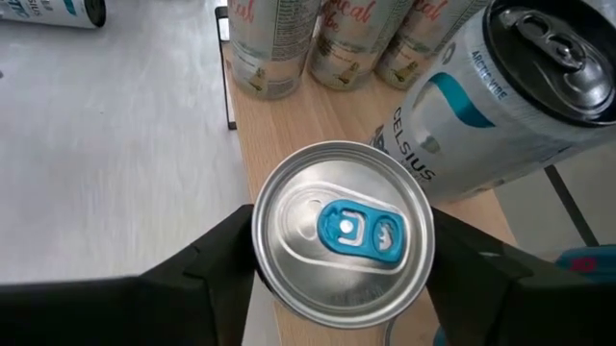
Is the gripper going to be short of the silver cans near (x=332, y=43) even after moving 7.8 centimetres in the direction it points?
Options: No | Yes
Yes
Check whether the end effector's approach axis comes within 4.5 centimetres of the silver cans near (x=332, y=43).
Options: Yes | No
No
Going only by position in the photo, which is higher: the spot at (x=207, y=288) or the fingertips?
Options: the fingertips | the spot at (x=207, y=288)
the fingertips
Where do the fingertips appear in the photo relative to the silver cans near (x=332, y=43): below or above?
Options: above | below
below
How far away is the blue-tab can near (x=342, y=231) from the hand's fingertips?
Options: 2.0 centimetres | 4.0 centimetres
2.0 centimetres
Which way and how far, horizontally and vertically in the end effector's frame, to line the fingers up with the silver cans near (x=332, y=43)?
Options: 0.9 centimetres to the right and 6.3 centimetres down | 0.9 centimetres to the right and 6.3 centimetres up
0.9 centimetres to the right and 6.3 centimetres up
